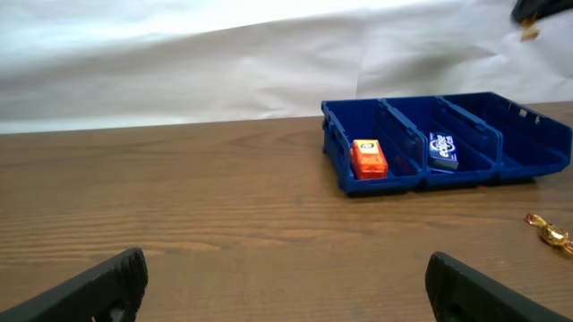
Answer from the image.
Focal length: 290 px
What's the range from the camera to the loose gold candy near x=551, y=233, in cm? Leave out the unit.
31.0

Along the approach vector, what's the offset from the TCP to the tray near x=483, y=164, in cm? Leave out the unit.
28.5

Does the loose gold candy near x=551, y=233 appear on the left or right relative to the tool tip?
right

